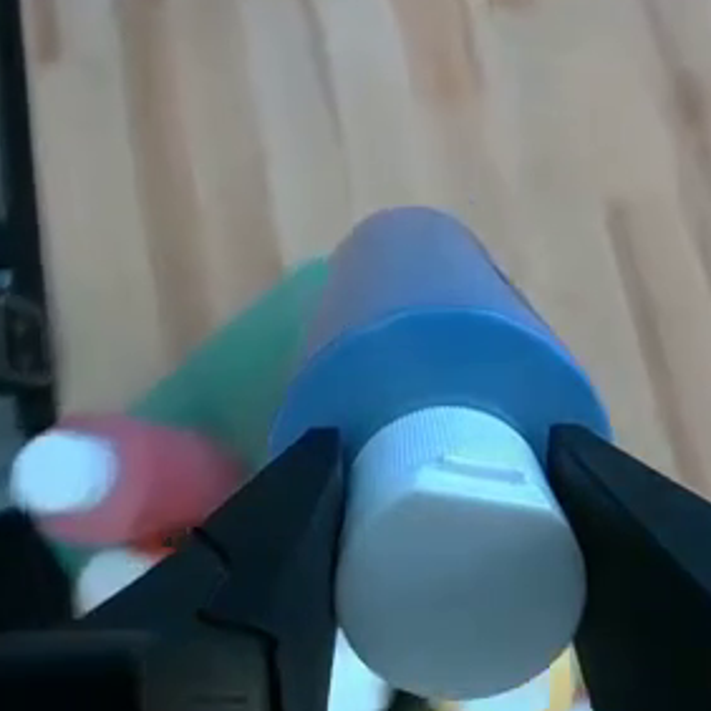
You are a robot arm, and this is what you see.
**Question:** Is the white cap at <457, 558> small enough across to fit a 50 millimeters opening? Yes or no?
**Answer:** Yes

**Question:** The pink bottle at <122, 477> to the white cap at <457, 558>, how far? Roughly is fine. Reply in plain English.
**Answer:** Estimated: 239 millimeters.

